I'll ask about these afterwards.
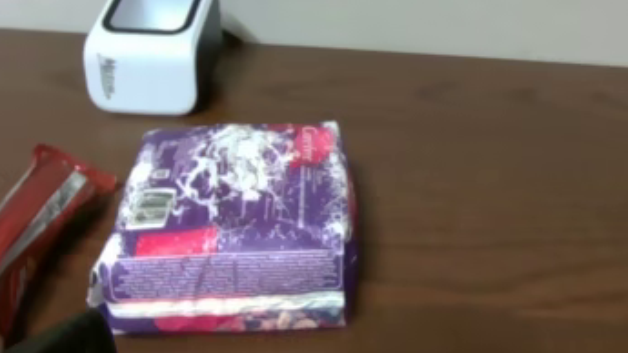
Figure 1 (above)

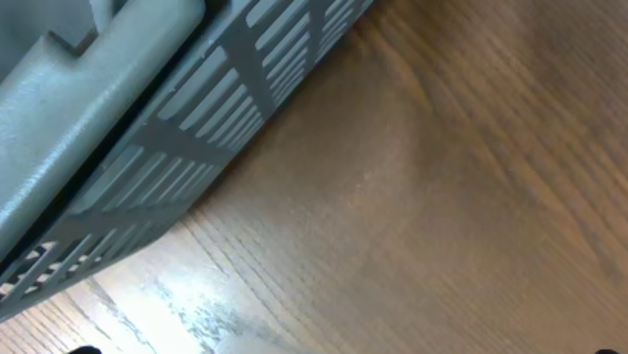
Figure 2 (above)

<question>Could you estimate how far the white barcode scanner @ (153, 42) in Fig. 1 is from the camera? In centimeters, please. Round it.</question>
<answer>47 centimetres</answer>
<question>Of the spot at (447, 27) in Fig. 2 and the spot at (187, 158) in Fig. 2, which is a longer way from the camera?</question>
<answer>the spot at (447, 27) in Fig. 2</answer>
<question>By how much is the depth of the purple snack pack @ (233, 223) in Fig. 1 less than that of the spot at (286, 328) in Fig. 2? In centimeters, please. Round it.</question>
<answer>5 centimetres</answer>
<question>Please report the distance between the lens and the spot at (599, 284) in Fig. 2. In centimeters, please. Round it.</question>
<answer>34 centimetres</answer>
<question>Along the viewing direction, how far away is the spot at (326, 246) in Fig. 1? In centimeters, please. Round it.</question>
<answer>28 centimetres</answer>
